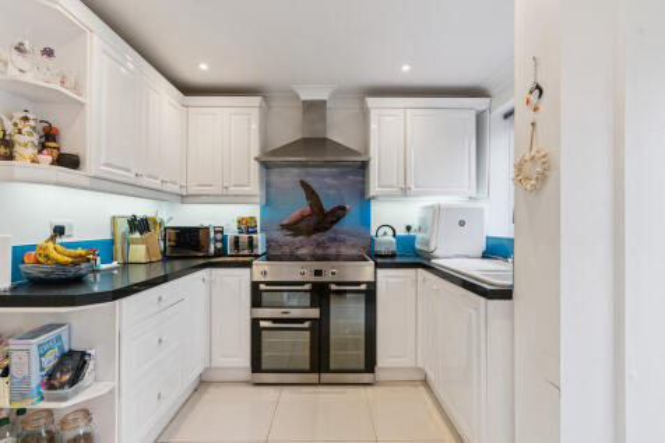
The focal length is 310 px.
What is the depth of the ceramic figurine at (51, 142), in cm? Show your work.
Opposite edges: (50, 122), (50, 163)
Real span ≈ 19.2 cm
Span in pixels = 163 - 122 = 41 px
Distance = focal length · real span / span in pixels = 310 · 19.2 / 41 = 145.2 cm
